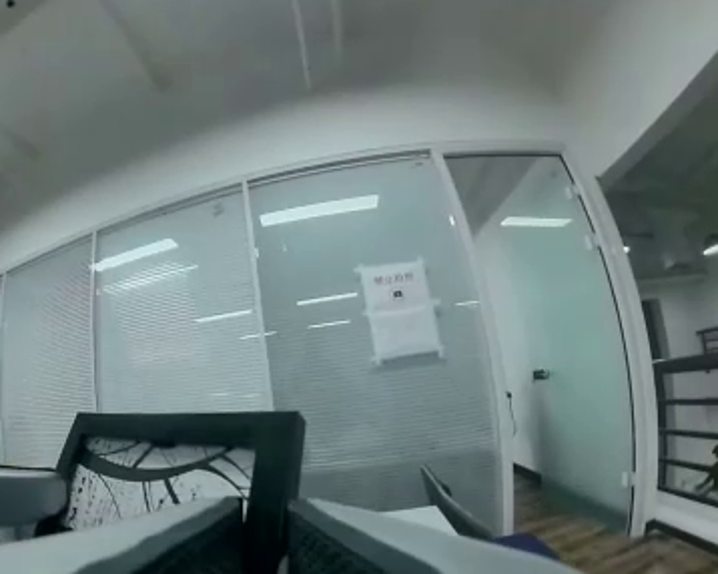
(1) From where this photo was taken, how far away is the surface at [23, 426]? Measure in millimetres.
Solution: 1133 mm
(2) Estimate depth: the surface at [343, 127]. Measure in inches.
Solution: 77.1 in
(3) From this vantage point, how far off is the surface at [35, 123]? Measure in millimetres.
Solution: 1648 mm
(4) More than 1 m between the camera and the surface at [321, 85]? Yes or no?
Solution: yes
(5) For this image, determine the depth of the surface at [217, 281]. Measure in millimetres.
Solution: 1575 mm
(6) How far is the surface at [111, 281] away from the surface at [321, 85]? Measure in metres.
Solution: 1.984 m
